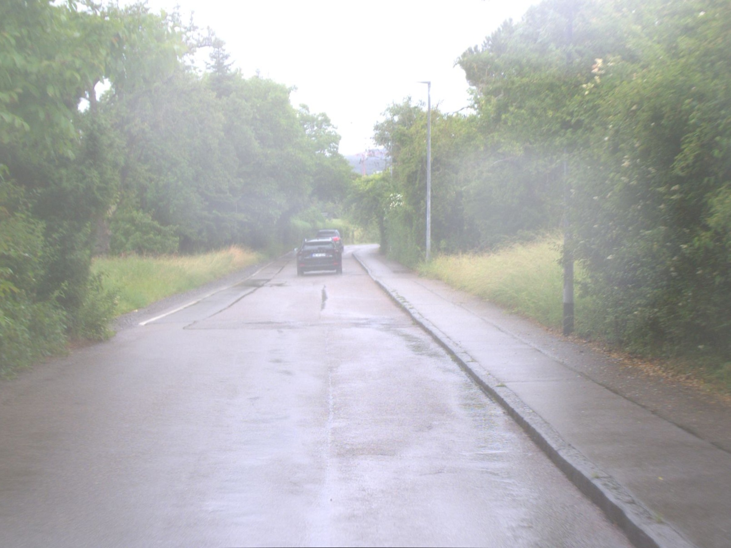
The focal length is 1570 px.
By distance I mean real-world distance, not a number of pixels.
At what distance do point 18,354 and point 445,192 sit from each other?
42788mm

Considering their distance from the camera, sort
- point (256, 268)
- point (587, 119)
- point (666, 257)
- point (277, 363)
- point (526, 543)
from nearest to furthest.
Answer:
point (526, 543), point (666, 257), point (587, 119), point (277, 363), point (256, 268)

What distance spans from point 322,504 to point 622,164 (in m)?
6.40

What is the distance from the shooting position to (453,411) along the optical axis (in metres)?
13.7

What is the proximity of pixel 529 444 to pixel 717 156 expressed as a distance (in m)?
3.25

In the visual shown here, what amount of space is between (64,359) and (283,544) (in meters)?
11.3

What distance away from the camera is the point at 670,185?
14331 millimetres

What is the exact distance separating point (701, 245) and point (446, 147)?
42.7 meters

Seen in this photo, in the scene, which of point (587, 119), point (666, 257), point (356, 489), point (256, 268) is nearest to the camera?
point (356, 489)

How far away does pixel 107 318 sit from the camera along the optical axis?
74.4ft

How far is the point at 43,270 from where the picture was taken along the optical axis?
18.7 metres

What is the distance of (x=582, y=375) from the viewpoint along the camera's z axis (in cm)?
1566

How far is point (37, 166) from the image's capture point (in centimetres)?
2039

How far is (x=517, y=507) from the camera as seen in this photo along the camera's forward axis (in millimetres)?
9139

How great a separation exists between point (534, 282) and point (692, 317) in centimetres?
1206

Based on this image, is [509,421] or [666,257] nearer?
[509,421]

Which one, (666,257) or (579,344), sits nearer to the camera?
(666,257)

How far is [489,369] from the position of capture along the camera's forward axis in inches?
659

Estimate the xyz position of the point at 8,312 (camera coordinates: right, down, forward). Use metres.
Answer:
(-3.58, 0.38, 15.66)

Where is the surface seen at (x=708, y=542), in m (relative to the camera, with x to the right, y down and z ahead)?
(1.60, 1.25, 7.33)

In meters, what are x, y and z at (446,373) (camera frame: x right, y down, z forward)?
(0.88, 1.08, 17.11)

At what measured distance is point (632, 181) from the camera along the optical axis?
50.2ft
